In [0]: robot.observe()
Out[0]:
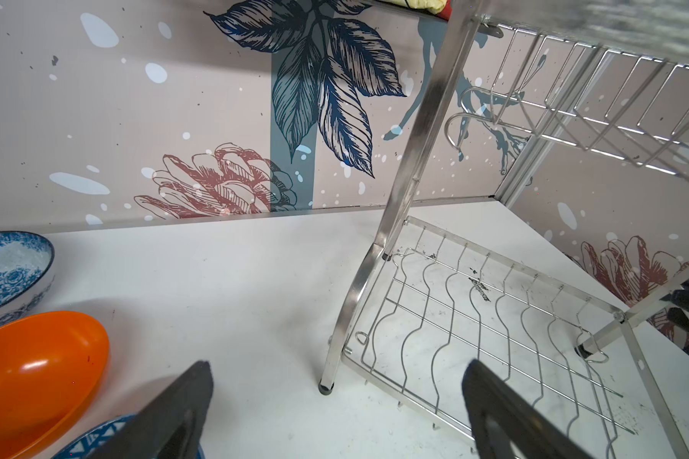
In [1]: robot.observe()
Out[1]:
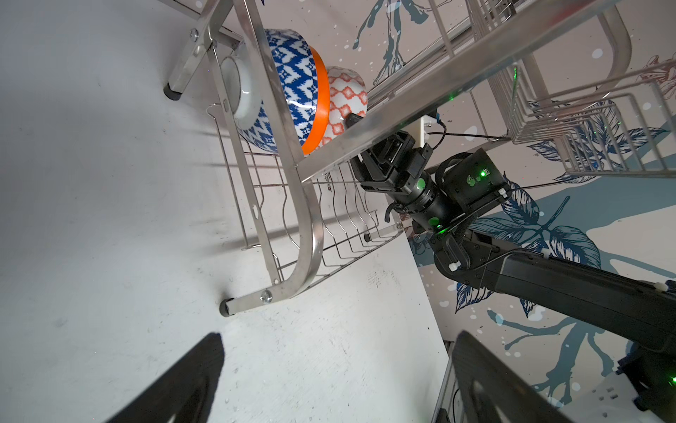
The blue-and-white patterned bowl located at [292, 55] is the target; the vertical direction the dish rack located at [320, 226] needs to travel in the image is up.
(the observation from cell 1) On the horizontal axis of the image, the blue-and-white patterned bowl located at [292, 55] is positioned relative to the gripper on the left.
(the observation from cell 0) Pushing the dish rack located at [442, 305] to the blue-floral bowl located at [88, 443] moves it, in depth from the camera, closer
